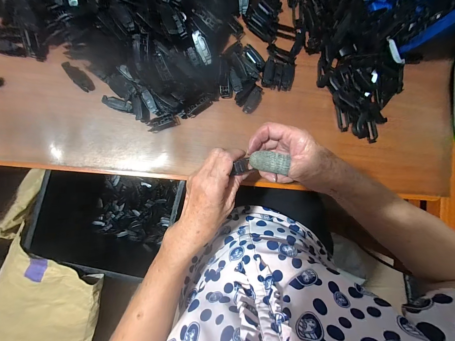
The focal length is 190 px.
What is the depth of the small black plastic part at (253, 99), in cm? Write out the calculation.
Edges: (261, 87), (246, 113)
Physical size ≈ 5.4 cm
Apparent size = √((261 - 246)² + (113 - 87)²) = 30 px
Distance = focal length · physical size / apparent size = 190 · 5.4 / 30 = 34.2 cm
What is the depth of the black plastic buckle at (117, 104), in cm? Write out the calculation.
Edges: (101, 99), (132, 109)
Physical size ≈ 5.6 cm
Apparent size = √((132 - 101)² + (109 - 99)²) = 33 px
Distance = focal length · physical size / apparent size = 190 · 5.6 / 33 = 32.2 cm
